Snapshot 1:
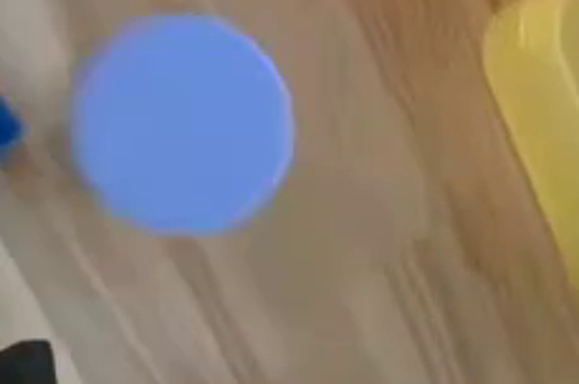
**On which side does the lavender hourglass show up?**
Left

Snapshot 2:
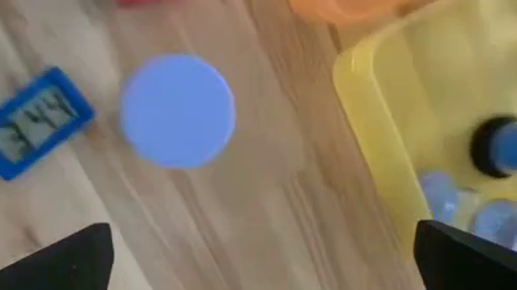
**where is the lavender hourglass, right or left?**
Left

